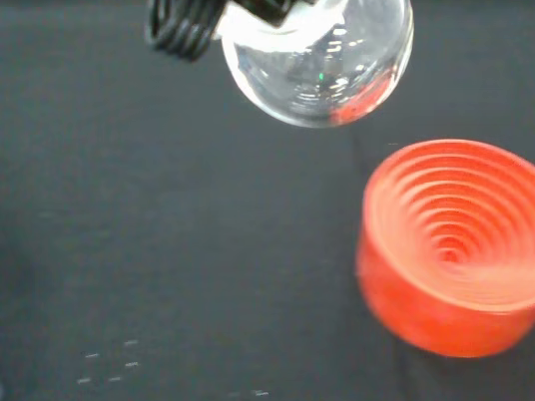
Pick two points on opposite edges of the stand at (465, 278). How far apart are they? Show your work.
Actual size ≈ 10.4 cm
Edge pixels: (455, 356), (483, 143)
Size in pixels = √((483 - 455)² + (356 - 143)²) = 215 px
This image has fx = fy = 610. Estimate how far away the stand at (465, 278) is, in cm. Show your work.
Depth = focal length · actual size / size in pixels = 610 · 10.4 / 215 = 29.5 cm
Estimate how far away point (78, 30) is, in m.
0.412
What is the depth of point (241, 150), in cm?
36.2
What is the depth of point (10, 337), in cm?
28.3
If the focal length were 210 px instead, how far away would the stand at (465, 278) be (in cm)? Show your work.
Depth = focal length · actual size / size in pixels = 210 · 10.4 / 215 = 10.2 cm
